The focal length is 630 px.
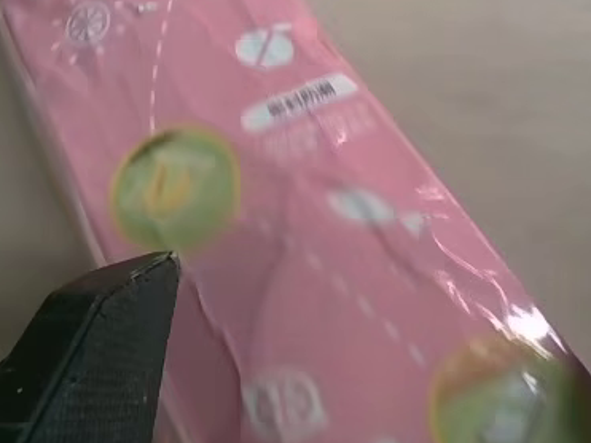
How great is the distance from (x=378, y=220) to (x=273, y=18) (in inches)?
2.05

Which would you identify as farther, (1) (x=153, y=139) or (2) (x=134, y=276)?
(1) (x=153, y=139)

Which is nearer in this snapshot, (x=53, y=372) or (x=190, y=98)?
(x=53, y=372)

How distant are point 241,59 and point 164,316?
0.184ft

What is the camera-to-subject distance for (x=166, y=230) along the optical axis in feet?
0.366

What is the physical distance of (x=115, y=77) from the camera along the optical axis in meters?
0.129

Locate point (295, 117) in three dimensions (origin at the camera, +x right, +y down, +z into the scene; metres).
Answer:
(0.000, -0.019, 0.118)

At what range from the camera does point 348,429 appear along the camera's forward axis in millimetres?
88

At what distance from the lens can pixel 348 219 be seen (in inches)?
4.18

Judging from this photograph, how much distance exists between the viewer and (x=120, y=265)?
9.6 centimetres

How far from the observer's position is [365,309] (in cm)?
9.7

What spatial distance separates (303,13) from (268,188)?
0.043m

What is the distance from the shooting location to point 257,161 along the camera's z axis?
0.375ft

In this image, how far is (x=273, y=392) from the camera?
92 mm

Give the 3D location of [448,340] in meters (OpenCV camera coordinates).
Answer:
(0.023, 0.018, 0.093)

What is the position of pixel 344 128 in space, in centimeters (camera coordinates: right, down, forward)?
(0.9, -1.7, 11.6)

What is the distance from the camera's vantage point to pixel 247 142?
0.382 ft

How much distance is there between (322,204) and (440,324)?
0.029 metres

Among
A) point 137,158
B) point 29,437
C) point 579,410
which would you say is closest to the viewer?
point 29,437

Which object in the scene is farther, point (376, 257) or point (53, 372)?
point (376, 257)

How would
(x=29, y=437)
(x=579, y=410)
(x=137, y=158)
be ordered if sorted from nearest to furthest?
(x=29, y=437), (x=579, y=410), (x=137, y=158)

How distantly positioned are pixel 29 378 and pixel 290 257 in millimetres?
48
